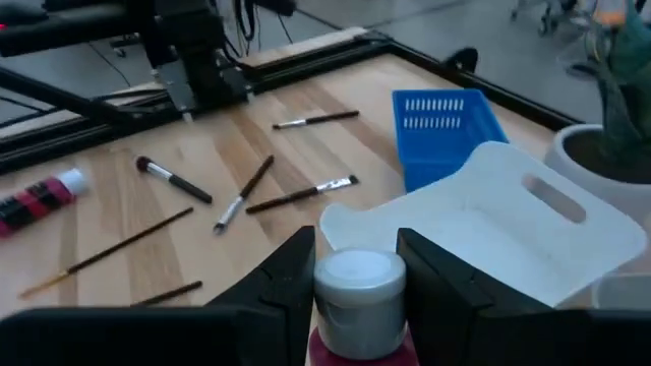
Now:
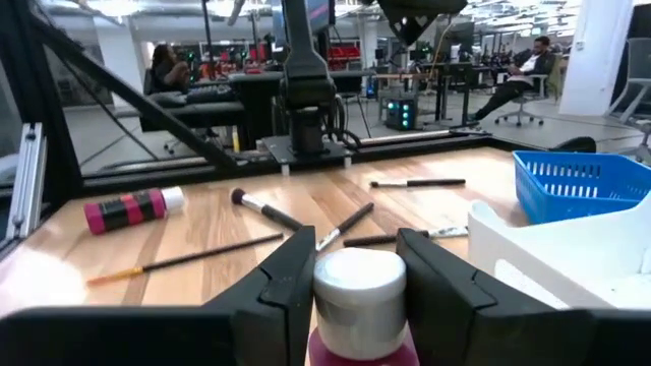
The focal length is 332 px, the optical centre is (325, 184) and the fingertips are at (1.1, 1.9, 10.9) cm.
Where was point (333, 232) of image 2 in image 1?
[236, 199]
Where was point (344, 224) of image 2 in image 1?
[247, 186]
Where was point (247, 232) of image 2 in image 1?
[160, 207]
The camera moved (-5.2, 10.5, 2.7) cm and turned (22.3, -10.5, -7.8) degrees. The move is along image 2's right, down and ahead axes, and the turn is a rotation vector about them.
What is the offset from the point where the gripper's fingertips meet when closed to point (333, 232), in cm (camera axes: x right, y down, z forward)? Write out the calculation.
Match in image 1: (236, 199)
Lens distortion: small
With the camera's turn undone = (236, 199) rotated by (-22.3, 10.5, 7.8) degrees = (284, 326)
Disparity in y = 326 - 232 = 94 px
Pixels from centre = 326 - 184 = 142 px
Depth = (focal length * move down - pixels from centre * move ahead) / disparity = (332 * 10.5 - 142 * 2.7) / 94 = (3486 - 383.4) / 94 = 3102.6 / 94 = 33.0 cm
Right of the camera = (x - centre x) * depth / focal length = (333 - 325) * 33.0 / 332 = 0.8 cm
Down from the camera = (y - centre y) * depth / focal length = (232 - 184) * 33.0 / 332 = 4.8 cm
From the fingertips = (right, down, depth) - fingertips = (0.8, 4.8, 33.0) - (1.1, 1.9, 10.9) = (-0.3, 2.9, 22.1) cm
If I closed now, would that point be between the fingertips? no
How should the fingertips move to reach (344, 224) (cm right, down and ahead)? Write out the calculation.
Match in image 1: (247, 186)
Lens distortion: small
With the camera's turn undone = (247, 186) rotated by (-22.3, 10.5, 7.8) degrees = (298, 313)
Disparity in y = 313 - 224 = 89 px
Pixels from centre = 313 - 184 = 129 px
Depth = (focal length * move down - pixels from centre * move ahead) / disparity = (332 * 10.5 - 129 * 2.7) / 89 = (3486 - 348.3) / 89 = 3137.7 / 89 = 35.3 cm
Right of the camera = (x - centre x) * depth / focal length = (344 - 325) * 35.3 / 332 = 2.0 cm
Down from the camera = (y - centre y) * depth / focal length = (224 - 184) * 35.3 / 332 = 4.3 cm
From the fingertips = (right, down, depth) - fingertips = (2.0, 4.3, 35.3) - (1.1, 1.9, 10.9) = (0.9, 2.4, 24.4) cm
If I closed now, would that point be between the fingertips? no
